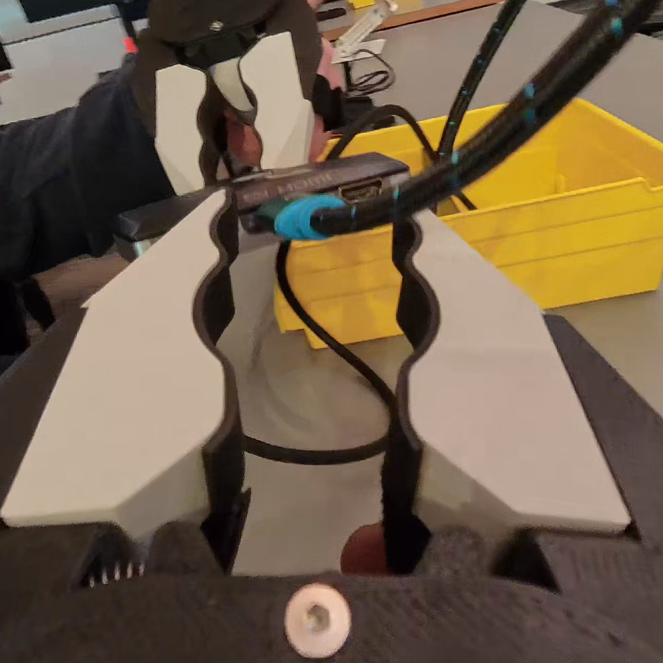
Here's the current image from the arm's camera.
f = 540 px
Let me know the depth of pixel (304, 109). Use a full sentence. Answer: Relative to the camera, pixel (304, 109) sits at a depth of 8.9 inches.
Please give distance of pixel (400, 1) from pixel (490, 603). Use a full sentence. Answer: As the crow flies, pixel (400, 1) to pixel (490, 603) is 86.7 inches.
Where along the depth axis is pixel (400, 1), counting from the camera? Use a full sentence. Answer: Pixel (400, 1) sits 72.4 inches from the camera.
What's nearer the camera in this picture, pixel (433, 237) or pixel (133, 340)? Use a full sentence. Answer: Measured from the camera, the closer of pixel (433, 237) and pixel (133, 340) is pixel (133, 340).
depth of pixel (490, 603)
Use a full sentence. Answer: The distance between the camera and pixel (490, 603) comes out to 2.2 inches.
